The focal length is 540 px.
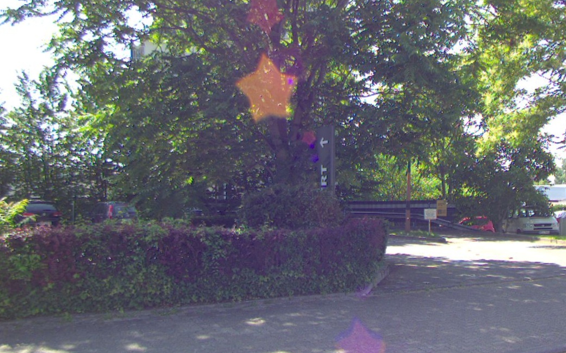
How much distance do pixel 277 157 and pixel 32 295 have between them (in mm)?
6815

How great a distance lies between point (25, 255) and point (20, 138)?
22.4m

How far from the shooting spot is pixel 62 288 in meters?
6.79

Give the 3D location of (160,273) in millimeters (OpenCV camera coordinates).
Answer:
(-1621, 1256, 7322)

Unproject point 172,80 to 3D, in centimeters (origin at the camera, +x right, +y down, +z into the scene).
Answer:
(-224, -188, 1149)

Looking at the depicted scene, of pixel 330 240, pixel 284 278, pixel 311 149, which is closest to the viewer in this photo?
pixel 284 278

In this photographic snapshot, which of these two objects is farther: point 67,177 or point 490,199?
point 67,177

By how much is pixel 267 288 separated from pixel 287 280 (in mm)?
351

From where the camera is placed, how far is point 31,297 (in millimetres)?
6666

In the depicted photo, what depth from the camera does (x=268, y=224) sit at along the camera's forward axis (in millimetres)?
8181

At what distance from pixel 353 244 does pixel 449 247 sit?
962 cm

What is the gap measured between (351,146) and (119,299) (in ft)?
21.0

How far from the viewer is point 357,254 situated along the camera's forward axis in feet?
28.6

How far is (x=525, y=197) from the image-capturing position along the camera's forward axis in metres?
25.8

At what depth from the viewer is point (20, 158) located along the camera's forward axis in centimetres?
2868

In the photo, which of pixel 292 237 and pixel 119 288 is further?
pixel 292 237

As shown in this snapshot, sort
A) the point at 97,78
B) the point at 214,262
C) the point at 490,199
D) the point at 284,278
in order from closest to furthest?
1. the point at 214,262
2. the point at 284,278
3. the point at 97,78
4. the point at 490,199

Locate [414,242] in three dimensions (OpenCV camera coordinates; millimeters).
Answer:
(4949, 2358, 19579)

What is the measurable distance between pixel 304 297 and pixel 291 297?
21cm

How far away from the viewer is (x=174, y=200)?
40.9ft

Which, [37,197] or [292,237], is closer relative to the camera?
[292,237]

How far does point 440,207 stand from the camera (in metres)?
28.5

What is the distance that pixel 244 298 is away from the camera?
7829mm
